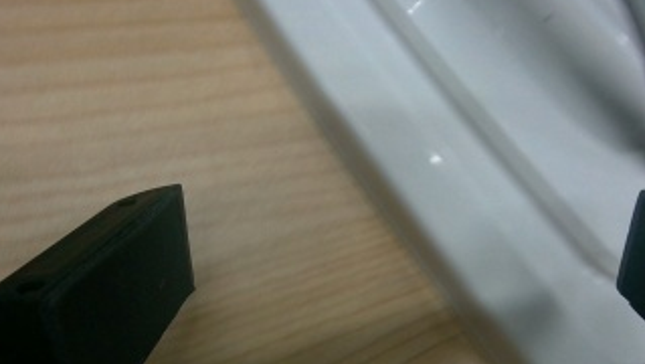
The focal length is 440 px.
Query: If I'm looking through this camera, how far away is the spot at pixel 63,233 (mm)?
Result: 113
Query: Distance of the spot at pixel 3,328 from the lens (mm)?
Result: 58
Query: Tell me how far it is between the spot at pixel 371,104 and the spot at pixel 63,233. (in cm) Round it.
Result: 9
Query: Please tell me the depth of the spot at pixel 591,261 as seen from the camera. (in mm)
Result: 117
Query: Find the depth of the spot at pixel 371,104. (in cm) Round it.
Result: 13
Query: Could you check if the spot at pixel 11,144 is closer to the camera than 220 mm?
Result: Yes
